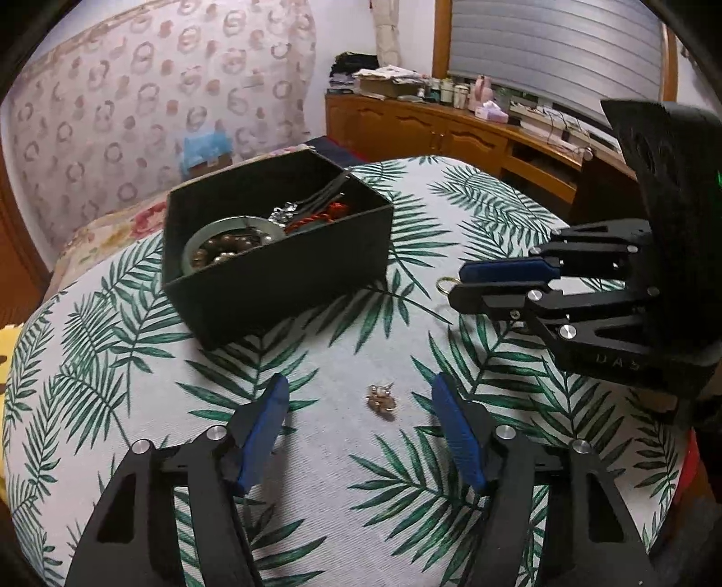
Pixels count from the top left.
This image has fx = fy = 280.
Please determine how far apart the small gold earring at [381, 398] and the spot at pixel [335, 384] are. Answer in millimeters. About 25 mm apart.
How far is the spot at pixel [180, 362] from the spot at pixel [222, 272]? Answer in millimeters. Best guess: 71 mm.
How far from the camera would you say the small gold earring at [381, 398] is? Answer in millimeters. About 128 mm.
Let me know the depth of the spot at pixel [222, 272]. Answer in millimeters. Roughly 115 mm from the viewpoint.
Let me know the depth of the spot at pixel [300, 183]. Answer in millimeters. Depth: 224 mm.
Where along the depth axis is the spot at pixel [335, 384], counting from the camera? Answer in millimeters. Maybe 137 mm.
